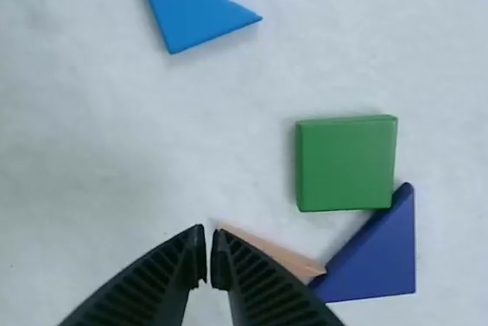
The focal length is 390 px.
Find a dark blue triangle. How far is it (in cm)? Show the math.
Location: (375, 260)
Edges: (357, 232), (416, 288)
Apparent size = √((416 − 357)² + (288 − 232)²) = 81 px
True size ≈ 3.3 cm
Distance = focal length × true size / apparent size = 390 × 3.3 / 81 = 15.9 cm
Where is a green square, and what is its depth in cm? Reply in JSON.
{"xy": [346, 163], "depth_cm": 14.5}
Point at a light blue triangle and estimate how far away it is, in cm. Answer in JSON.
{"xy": [193, 10], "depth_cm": 13.2}
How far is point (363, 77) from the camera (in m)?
0.143
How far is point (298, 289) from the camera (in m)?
0.099
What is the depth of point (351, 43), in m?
0.140
